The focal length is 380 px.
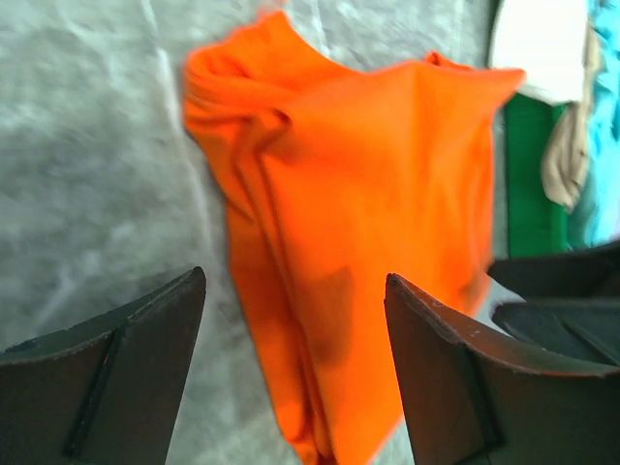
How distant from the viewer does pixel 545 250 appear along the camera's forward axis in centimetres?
42.5

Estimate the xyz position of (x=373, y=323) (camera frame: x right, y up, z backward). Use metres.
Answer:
(0.031, -0.043, -0.183)

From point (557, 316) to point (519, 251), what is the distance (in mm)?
282

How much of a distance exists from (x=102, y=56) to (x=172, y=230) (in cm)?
6.4

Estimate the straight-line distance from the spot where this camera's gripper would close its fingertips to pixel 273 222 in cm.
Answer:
2.4

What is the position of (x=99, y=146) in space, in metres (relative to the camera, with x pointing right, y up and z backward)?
(-0.070, 0.030, -0.126)

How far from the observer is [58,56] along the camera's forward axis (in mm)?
117

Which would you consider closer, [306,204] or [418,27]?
[306,204]

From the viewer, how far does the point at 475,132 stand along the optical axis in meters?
0.26

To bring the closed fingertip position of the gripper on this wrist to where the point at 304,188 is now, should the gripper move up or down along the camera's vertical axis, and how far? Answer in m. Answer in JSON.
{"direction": "up", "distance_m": 0.036}

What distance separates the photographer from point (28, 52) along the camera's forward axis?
0.365ft

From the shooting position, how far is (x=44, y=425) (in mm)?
62

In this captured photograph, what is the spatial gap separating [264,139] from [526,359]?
101 mm

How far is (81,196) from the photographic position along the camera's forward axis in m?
0.12

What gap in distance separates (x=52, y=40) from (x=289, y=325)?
138mm

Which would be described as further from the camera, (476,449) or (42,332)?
(42,332)

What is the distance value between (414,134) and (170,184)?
13.3 cm

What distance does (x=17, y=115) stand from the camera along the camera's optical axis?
0.11 m

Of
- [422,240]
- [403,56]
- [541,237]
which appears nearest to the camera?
[422,240]

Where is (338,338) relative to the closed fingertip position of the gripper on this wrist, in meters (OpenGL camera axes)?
(0.019, -0.027, -0.015)

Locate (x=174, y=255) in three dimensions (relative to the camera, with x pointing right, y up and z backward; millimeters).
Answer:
(-52, -8, -148)

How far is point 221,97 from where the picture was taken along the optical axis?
137 millimetres

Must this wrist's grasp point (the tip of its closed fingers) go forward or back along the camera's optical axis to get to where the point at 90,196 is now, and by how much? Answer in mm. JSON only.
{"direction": "back", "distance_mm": 24}

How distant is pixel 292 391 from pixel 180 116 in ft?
0.45

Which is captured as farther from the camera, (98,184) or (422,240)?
(422,240)

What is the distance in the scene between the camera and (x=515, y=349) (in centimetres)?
7.7

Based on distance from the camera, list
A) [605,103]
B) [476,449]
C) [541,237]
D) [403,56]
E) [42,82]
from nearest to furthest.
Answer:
[476,449]
[42,82]
[403,56]
[605,103]
[541,237]
